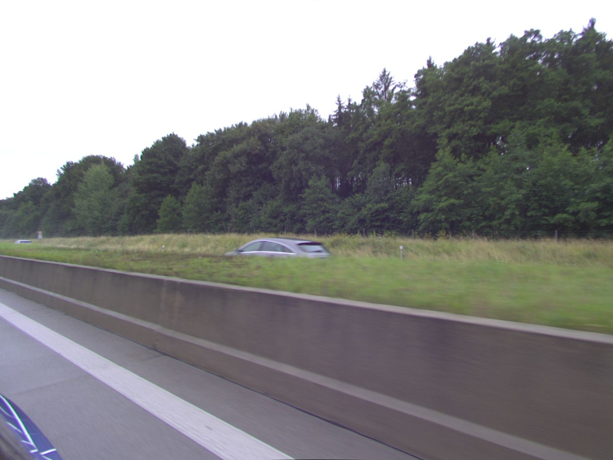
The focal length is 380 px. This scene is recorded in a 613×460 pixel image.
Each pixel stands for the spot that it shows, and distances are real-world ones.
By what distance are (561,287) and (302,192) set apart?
5066cm

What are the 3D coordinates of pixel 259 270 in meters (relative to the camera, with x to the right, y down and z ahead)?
(-0.79, 0.66, 6.49)

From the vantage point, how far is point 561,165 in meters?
28.9

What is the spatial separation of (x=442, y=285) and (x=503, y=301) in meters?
1.02

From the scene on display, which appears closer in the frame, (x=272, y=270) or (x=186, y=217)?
(x=272, y=270)

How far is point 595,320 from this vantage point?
2.17 meters

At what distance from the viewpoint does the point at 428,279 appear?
396 cm

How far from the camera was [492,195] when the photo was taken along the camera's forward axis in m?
36.1

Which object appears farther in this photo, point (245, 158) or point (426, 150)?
point (245, 158)

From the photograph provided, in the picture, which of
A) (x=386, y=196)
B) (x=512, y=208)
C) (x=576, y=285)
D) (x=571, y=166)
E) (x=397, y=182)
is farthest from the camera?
(x=397, y=182)

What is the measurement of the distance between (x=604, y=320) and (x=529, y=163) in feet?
115

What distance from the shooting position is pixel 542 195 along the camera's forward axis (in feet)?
97.2

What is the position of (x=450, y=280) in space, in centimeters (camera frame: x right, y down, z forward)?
(147, 50, 386)

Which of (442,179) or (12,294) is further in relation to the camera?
(442,179)

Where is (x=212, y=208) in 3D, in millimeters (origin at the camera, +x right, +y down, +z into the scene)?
(-18641, -4136, 76285)

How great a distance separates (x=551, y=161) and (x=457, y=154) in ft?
33.1

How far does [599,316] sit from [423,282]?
1.63m

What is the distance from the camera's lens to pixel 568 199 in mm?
28710

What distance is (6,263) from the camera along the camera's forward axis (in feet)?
37.3

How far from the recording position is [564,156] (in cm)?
2859

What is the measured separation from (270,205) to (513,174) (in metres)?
34.1

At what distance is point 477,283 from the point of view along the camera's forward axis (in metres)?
3.63

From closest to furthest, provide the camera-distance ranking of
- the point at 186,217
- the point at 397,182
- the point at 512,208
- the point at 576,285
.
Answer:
1. the point at 576,285
2. the point at 512,208
3. the point at 397,182
4. the point at 186,217
